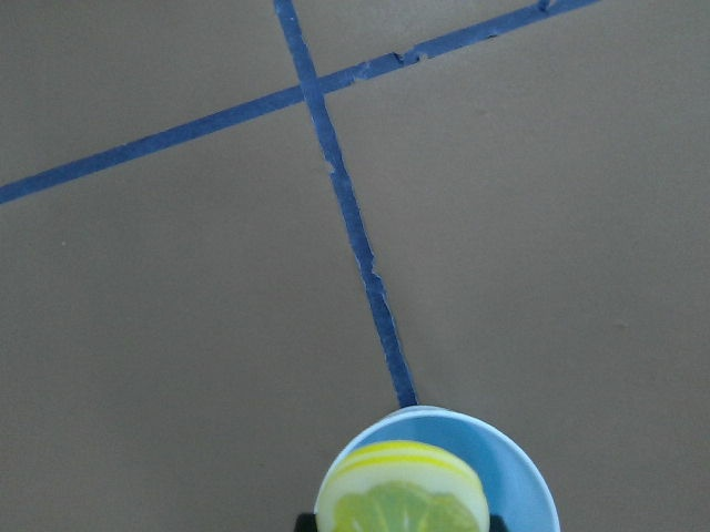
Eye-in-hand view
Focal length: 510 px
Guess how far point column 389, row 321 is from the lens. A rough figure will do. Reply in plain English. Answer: Around 25 centimetres.
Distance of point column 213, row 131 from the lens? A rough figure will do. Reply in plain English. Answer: It's about 28 centimetres away.
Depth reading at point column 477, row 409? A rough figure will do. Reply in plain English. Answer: 25 centimetres from the camera.
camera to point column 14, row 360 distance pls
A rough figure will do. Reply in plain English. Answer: Roughly 27 centimetres.
